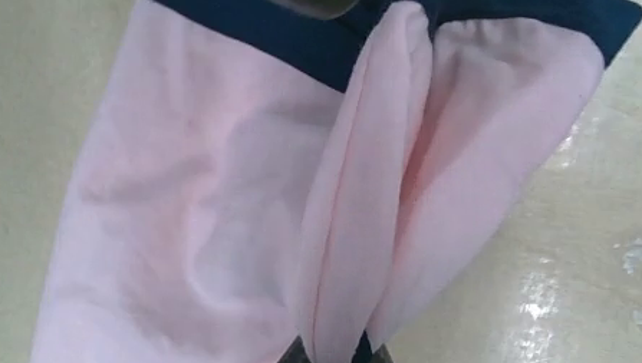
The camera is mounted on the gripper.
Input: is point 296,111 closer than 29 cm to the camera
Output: Yes
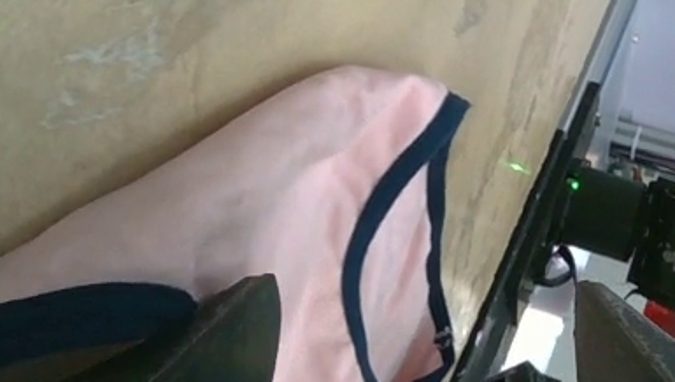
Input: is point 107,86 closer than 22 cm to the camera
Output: Yes
